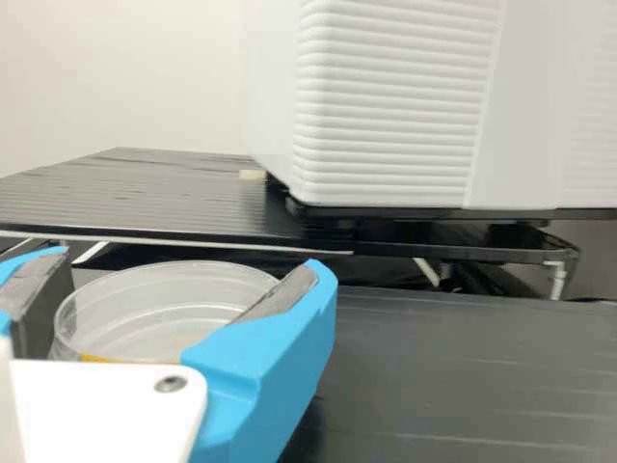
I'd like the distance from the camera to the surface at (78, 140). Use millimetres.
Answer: 925
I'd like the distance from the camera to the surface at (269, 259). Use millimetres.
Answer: 390
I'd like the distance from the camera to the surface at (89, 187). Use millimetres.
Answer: 532
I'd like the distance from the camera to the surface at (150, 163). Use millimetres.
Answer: 753
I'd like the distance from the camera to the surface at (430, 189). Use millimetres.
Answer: 299
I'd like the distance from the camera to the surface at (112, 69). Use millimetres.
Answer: 884
